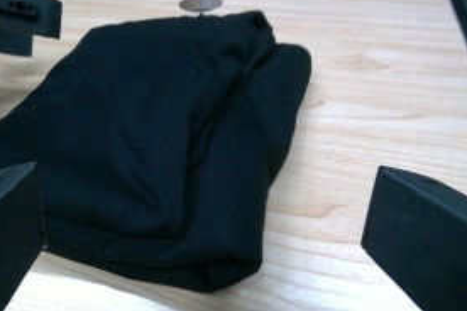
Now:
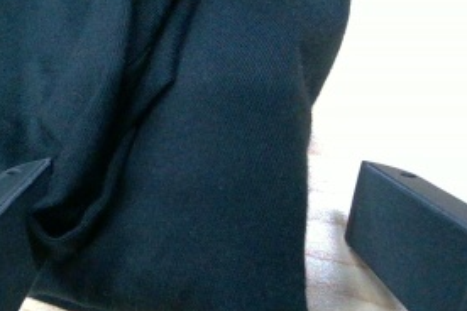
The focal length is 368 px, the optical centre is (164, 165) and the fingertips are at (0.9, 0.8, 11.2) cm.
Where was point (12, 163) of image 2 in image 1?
[121, 192]
